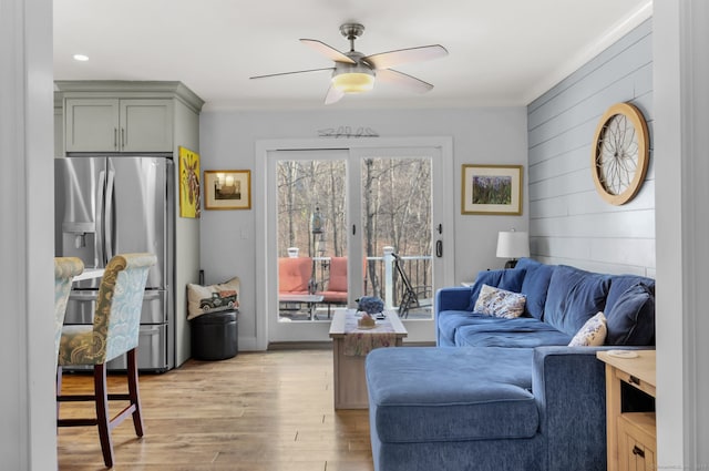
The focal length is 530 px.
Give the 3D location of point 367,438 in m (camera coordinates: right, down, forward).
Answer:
(0.07, 1.13, 2.94)

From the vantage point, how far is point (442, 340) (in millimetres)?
4324

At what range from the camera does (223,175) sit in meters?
5.33

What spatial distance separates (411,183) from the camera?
5406 millimetres

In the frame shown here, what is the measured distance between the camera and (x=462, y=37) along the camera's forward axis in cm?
361

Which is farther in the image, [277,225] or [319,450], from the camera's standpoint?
[277,225]

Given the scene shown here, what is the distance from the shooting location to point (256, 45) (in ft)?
12.3

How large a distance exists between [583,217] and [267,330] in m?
3.19

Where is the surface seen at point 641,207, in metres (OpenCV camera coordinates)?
(1.71, -0.17, 3.15)

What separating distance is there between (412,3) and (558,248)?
248 centimetres

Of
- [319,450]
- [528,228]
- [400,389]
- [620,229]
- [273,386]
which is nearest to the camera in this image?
[400,389]

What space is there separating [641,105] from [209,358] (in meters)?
3.96

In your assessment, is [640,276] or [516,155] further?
[516,155]

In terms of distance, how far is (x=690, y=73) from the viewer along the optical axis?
110 cm

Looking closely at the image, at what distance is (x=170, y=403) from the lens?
3637 mm

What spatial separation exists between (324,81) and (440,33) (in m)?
1.34

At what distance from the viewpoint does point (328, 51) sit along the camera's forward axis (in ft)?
9.97

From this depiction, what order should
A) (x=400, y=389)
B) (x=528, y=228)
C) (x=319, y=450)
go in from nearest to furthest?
1. (x=400, y=389)
2. (x=319, y=450)
3. (x=528, y=228)

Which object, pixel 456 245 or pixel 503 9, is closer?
pixel 503 9

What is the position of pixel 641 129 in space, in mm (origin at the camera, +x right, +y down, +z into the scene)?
(1668, -617, 3068)

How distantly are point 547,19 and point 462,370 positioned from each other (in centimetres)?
226

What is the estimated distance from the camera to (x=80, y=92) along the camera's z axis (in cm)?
462

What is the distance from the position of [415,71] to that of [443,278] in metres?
2.09
